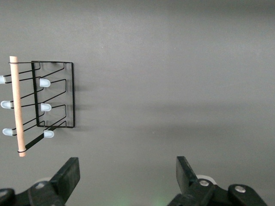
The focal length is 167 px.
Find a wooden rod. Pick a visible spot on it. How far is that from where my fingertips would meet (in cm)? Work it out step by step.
Where the fingertips would meet: pixel (128, 167), depth ≈ 16.4 cm
Wooden rod: pixel (17, 107), depth ≈ 39.8 cm
Forward = object depth − fingertip depth = 39.8 − 16.4 = 23.4 cm
Right of the fingertips ≈ -28.1 cm
Down from the fingertips ≈ -5.6 cm
Total distance = √(forward² + right² + down²) = √(23.4² + (-28.1)² + (-5.6)²) = 37.0 cm
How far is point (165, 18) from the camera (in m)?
0.505
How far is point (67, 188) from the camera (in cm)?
12.8
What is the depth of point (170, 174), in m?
0.623
